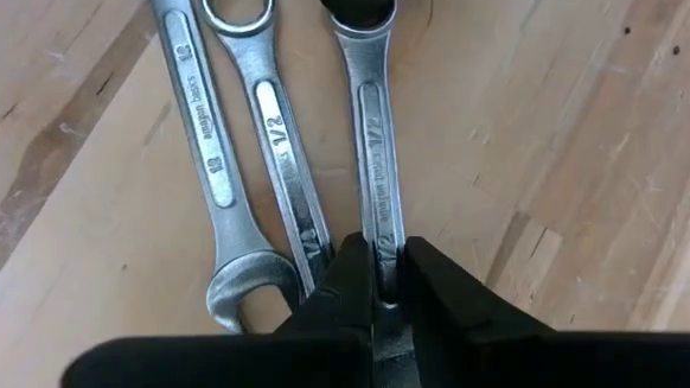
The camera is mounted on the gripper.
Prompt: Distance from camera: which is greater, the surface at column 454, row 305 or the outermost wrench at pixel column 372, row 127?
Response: outermost wrench at pixel column 372, row 127

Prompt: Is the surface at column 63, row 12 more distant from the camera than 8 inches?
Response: Nope

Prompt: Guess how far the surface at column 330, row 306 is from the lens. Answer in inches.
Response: 2.6

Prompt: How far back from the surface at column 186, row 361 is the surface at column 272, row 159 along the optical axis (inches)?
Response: 2.5

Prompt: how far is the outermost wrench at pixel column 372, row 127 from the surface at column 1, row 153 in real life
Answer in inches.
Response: 3.6

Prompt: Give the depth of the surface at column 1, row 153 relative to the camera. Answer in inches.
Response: 3.6

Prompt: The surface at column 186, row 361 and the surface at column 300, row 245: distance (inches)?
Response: 2.5

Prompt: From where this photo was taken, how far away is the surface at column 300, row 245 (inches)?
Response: 4.0

